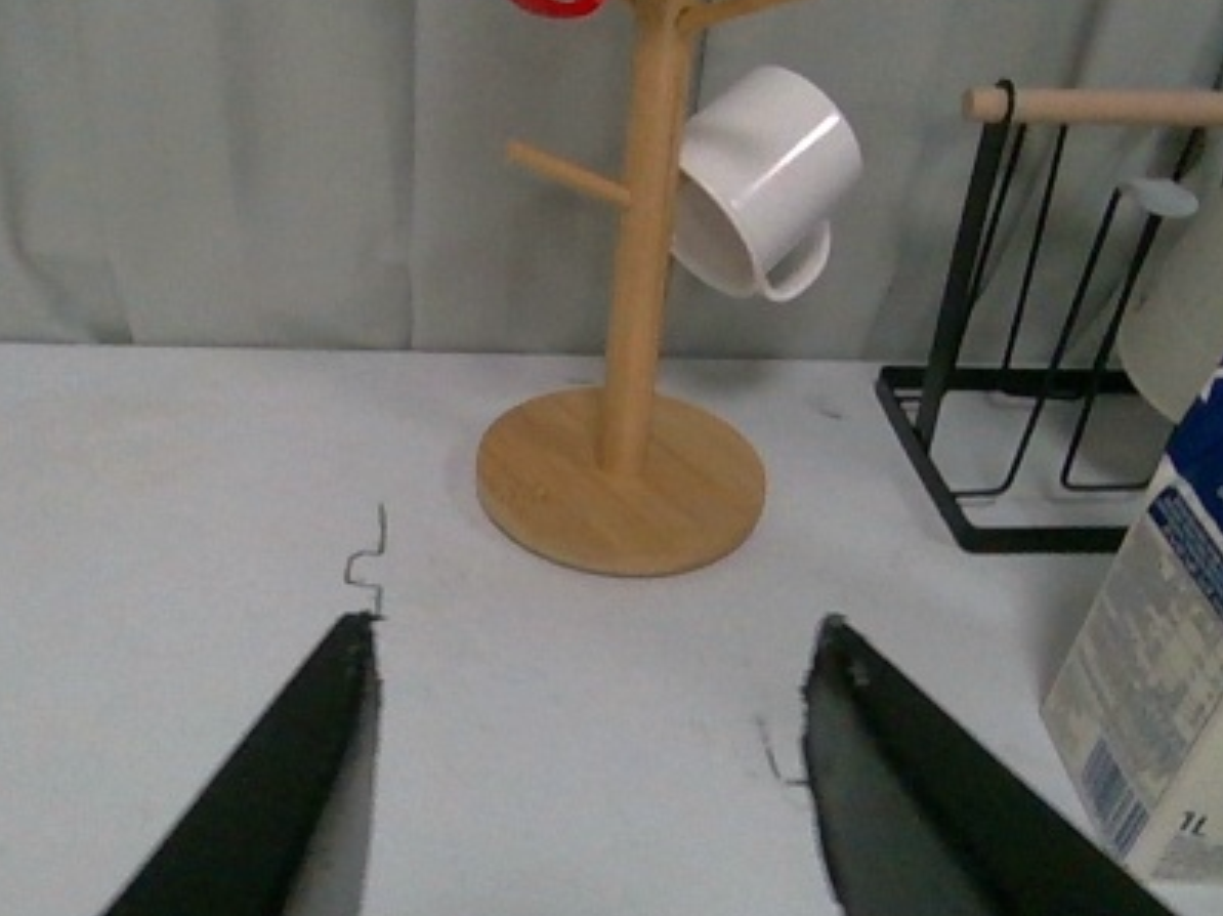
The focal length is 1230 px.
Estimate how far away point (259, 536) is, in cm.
51.2
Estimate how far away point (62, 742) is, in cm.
41.6
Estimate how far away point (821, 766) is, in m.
0.094
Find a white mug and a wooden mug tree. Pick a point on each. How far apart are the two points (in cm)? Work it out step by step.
White mug: at (769, 164), depth ≈ 46.4 cm
Wooden mug tree: at (613, 477), depth ≈ 52.5 cm
Gap in the image plane ≈ 13.4 cm
Depth gap = 52.5 - 46.4 = 6.1 cm
Total distance = √(gap in the image plane² + depth gap²) = √(13.4² + 6.1²) = 14.7 cm
